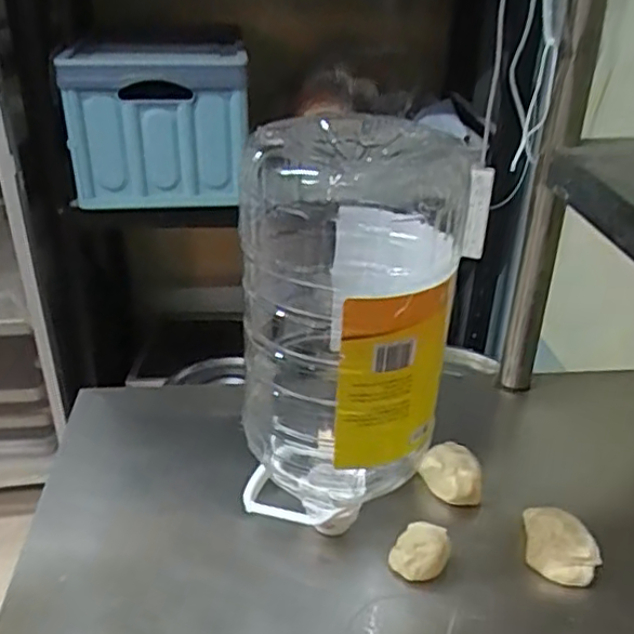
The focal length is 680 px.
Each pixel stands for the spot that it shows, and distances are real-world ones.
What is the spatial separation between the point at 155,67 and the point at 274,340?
122.2 centimetres

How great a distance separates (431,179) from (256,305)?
0.145 meters

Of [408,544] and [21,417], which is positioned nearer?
[408,544]

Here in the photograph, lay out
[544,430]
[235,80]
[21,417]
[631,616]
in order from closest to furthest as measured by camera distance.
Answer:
1. [631,616]
2. [544,430]
3. [235,80]
4. [21,417]

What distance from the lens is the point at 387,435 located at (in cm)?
47.7

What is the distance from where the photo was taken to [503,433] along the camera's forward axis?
2.374ft

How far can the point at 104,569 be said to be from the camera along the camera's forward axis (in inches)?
23.37

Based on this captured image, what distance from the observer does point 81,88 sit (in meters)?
1.472

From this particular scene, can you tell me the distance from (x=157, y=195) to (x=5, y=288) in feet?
1.277

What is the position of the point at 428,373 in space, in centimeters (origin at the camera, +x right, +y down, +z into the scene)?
(7.7, 3.9, 46.7)

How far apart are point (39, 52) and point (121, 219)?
70.0 centimetres

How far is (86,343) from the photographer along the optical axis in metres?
1.650

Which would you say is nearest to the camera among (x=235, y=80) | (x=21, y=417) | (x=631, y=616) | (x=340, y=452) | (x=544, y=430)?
(x=340, y=452)

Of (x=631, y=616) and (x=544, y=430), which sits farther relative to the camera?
(x=544, y=430)

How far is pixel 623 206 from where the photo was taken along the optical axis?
1.863 feet

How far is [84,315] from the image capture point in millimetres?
1660

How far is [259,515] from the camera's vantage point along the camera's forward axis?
2.022ft

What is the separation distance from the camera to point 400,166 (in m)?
0.456

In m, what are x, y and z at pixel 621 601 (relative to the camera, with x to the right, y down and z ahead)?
(0.246, 0.229, 0.546)

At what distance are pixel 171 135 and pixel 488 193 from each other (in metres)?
0.706

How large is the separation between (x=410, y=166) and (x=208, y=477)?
15.22 inches

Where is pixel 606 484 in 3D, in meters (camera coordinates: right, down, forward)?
(0.290, 0.167, 0.677)

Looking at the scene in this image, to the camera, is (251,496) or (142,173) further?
(142,173)
